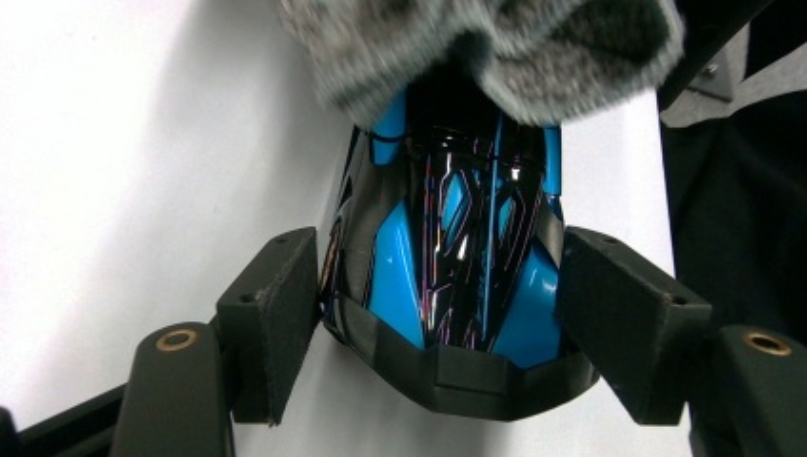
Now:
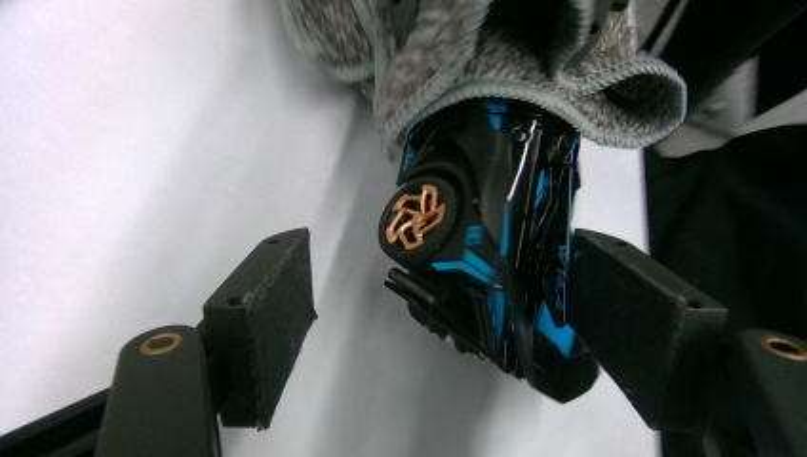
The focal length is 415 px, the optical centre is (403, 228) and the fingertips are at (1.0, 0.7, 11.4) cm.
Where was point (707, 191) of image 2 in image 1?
[719, 164]
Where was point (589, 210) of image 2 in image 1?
[596, 192]
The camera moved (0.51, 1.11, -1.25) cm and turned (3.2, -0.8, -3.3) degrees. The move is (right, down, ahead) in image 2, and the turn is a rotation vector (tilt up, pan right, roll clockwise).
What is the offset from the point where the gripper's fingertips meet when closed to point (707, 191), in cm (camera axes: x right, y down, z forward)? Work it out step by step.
In image 1: (719, 164)
Lens distortion: small
Corrected for the turn = (719, 164) rotated by (-3.2, 0.8, 3.3) degrees = (729, 205)
Shift in x = 729 − 707 = 22 px
Pixels from centre = 729 − 403 = 326 px
Depth = (focal length × move right − pixels from centre × move ahead) / shift = (415 × 0.51 − 326 × (-1.25)) / 22 = (211.65 − (-407.5)) / 22 = 619.15 / 22 = 28.1 cm
Right of the camera ≈ 20.8 cm
Down from the camera ≈ -2.6 cm
Offset = (right, down, depth) − fingertips = (20.8, -2.6, 28.1) − (1.0, 0.7, 11.4) = (19.8, -3.3, 16.7) cm
Between the fingers? no
